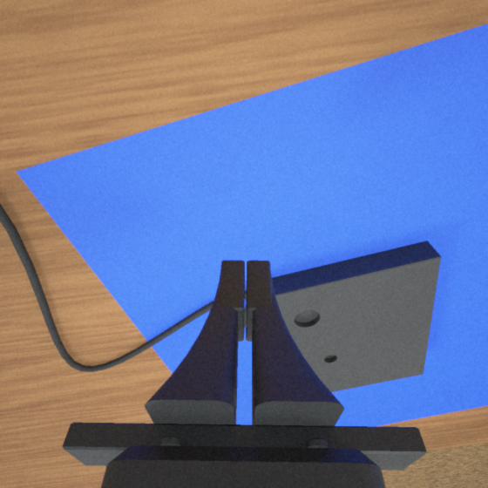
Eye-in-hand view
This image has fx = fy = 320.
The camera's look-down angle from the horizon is 53°.
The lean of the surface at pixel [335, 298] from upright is 90°.
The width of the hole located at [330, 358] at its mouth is 1 centimetre.
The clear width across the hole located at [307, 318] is 2 centimetres.
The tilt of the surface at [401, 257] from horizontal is 90°.
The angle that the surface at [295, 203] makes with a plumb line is 90°.
